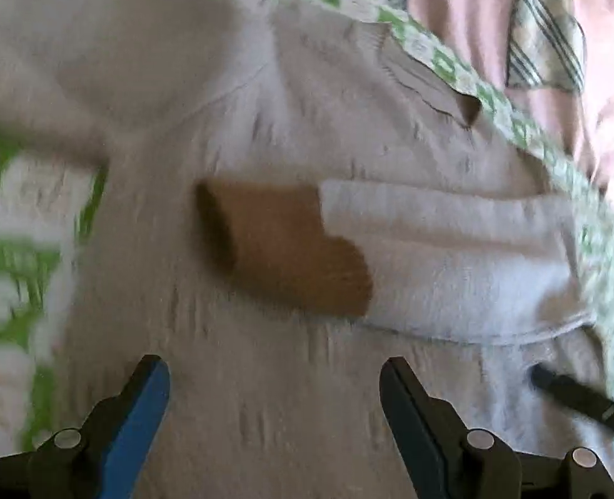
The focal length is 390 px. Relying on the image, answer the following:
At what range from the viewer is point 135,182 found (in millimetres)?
146

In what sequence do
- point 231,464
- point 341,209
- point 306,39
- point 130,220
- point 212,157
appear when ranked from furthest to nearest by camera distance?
point 306,39 > point 341,209 > point 212,157 > point 130,220 > point 231,464

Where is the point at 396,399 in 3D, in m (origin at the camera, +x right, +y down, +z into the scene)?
(0.025, 0.041, 0.099)

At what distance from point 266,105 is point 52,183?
119 mm

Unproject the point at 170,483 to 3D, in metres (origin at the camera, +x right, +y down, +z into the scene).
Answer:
(-0.044, 0.077, 0.105)

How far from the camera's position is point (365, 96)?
0.902 ft

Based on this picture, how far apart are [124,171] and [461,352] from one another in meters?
0.211

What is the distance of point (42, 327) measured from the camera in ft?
0.374

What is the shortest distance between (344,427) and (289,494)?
1.55 inches

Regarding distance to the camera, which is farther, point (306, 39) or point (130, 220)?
point (306, 39)

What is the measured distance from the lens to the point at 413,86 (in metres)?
0.338

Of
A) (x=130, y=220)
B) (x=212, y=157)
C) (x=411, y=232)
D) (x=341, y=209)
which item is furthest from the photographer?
(x=411, y=232)

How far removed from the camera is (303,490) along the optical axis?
0.130m

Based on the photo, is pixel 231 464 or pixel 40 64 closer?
pixel 231 464

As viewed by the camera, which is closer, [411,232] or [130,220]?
[130,220]

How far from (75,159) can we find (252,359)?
0.118 m

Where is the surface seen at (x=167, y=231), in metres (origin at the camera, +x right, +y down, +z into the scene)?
(-0.055, -0.007, 0.145)

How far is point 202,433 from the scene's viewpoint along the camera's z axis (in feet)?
0.395

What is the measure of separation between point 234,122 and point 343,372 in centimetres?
13.1

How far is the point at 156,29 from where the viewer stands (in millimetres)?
184

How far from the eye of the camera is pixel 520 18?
388 millimetres

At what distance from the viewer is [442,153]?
1.013 feet

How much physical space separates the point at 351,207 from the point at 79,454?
17.9cm
